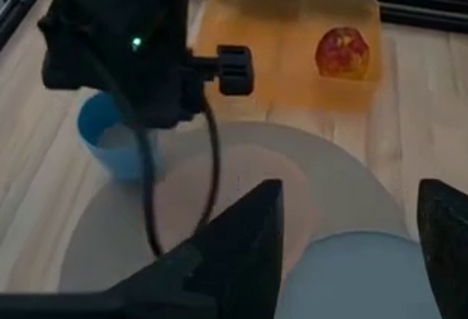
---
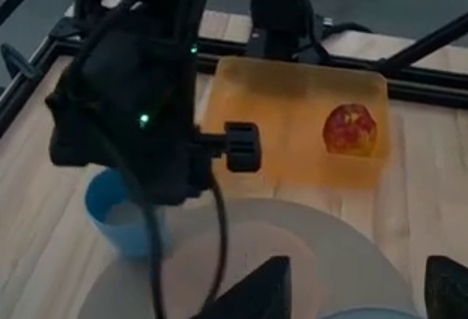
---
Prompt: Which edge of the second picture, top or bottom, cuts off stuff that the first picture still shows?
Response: bottom

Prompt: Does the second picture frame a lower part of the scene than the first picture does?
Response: no

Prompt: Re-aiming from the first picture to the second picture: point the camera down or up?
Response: up

